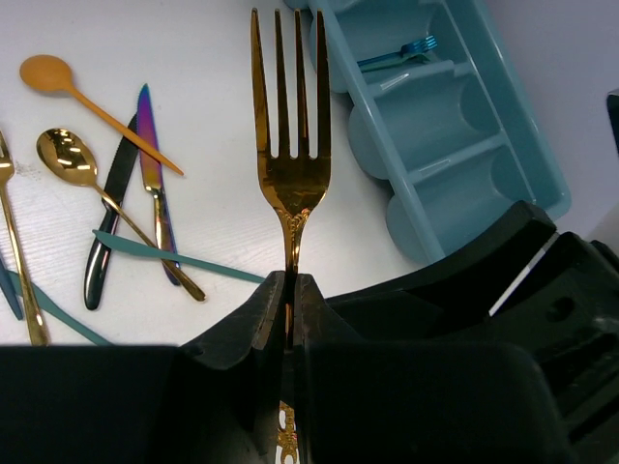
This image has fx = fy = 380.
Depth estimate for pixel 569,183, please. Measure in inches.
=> The z-distance from the camera to pixel 569,183 is 22.8 in.
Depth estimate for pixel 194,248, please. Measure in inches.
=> The z-distance from the camera to pixel 194,248 is 15.4 in.
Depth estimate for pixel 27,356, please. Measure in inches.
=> The z-distance from the camera to pixel 27,356 is 1.3 in.
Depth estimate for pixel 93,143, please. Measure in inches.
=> The z-distance from the camera to pixel 93,143 is 14.4 in.
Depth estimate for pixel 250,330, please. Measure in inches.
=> The z-distance from the camera to pixel 250,330 is 3.5 in.
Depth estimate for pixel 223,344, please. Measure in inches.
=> The z-distance from the camera to pixel 223,344 is 3.1 in.
